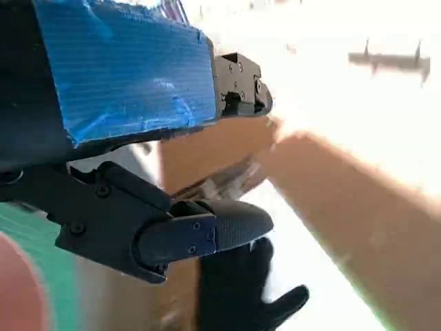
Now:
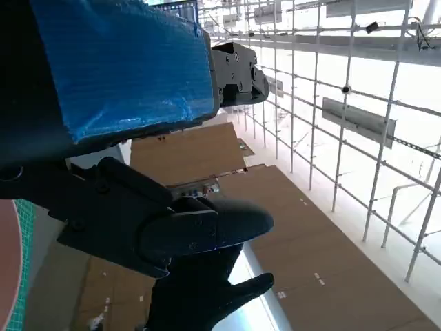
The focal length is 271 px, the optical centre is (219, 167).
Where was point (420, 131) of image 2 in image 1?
out of view
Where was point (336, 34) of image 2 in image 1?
out of view
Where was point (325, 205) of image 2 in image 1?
[370, 158]
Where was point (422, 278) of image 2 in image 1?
out of view
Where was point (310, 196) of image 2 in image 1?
[352, 153]
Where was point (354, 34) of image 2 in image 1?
out of view
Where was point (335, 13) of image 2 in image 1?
out of view
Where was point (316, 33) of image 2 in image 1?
out of view
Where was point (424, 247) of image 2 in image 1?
out of view
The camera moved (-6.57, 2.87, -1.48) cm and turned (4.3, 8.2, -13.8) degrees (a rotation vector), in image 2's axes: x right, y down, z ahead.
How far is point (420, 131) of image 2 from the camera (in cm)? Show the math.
Match in image 1: out of view, so can't triangulate
Depth by eye ~ 200.6 cm
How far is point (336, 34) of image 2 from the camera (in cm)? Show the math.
Match in image 1: out of view, so can't triangulate
Depth by eye ~ 245.3 cm
